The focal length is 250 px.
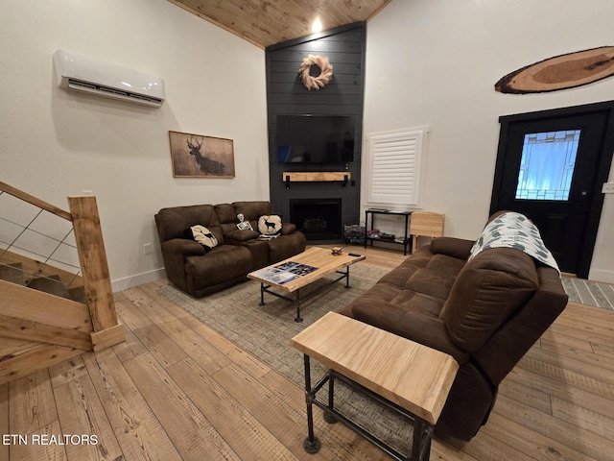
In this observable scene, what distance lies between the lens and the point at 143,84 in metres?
2.68

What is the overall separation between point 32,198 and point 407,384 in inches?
88.7

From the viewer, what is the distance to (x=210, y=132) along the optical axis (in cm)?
356

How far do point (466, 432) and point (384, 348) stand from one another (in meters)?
0.57

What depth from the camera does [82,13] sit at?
7.88ft

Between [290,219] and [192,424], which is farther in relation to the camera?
[290,219]

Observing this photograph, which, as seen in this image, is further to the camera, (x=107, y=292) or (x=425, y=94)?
(x=425, y=94)

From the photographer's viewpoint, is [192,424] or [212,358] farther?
[212,358]

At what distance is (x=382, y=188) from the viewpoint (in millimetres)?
4391

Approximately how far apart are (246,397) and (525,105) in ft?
14.1

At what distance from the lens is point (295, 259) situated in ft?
8.85

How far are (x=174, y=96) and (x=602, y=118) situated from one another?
500 centimetres

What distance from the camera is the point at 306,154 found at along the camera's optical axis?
4.34 meters

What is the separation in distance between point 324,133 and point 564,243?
365 cm

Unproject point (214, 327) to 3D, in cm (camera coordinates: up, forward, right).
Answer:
(-83, 212, -79)

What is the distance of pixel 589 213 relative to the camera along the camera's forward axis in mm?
2879

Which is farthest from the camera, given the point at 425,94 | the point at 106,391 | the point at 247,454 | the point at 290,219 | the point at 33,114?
the point at 290,219

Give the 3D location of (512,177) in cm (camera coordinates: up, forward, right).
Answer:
(71, 328, 273)

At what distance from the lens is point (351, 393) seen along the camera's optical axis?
146cm

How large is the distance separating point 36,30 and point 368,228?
466 cm

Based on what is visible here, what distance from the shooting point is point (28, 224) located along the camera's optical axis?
2250mm

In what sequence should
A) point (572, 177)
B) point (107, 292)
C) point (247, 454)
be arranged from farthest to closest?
point (572, 177) > point (107, 292) > point (247, 454)

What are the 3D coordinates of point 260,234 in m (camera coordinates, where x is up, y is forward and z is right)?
(-0.06, 3.62, -0.68)
